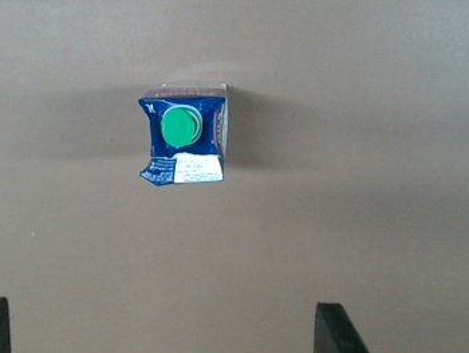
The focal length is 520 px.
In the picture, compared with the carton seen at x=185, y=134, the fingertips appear lower.
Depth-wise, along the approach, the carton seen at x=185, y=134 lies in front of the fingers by 0.25 m.
